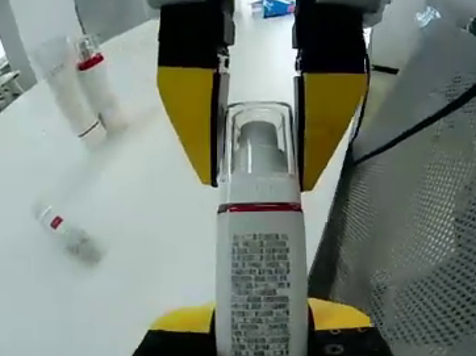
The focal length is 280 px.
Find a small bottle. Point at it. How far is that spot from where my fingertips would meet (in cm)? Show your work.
Where the fingertips would meet: at (250, 282), depth ≈ 12.4 cm
Small bottle: at (262, 264), depth ≈ 7.8 cm
Ahead = object depth - fingertip depth = 7.8 - 12.4 = -4.6 cm
Right of the fingertips ≈ 0.4 cm
Down from the fingertips ≈ -2.4 cm
Distance = √(ahead² + right² + down²) = √((-4.6)² + 0.4² + (-2.4)²) = 5.2 cm
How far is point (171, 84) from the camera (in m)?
0.087
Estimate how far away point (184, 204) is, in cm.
27.3
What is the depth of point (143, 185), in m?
0.300
